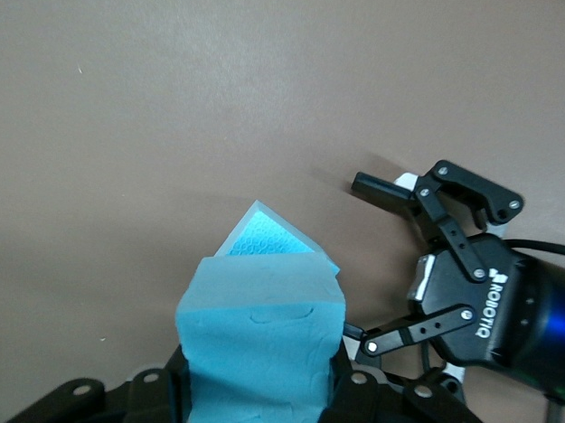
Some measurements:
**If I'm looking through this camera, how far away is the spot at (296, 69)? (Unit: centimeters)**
24.4 centimeters

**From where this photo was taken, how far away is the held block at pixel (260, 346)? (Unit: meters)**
0.127 meters

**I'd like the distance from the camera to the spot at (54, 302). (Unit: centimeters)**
25.1 centimeters

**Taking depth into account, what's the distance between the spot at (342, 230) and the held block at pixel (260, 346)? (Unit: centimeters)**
15.0 centimeters

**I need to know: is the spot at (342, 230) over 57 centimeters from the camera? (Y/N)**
N

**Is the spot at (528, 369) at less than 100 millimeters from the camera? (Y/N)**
N

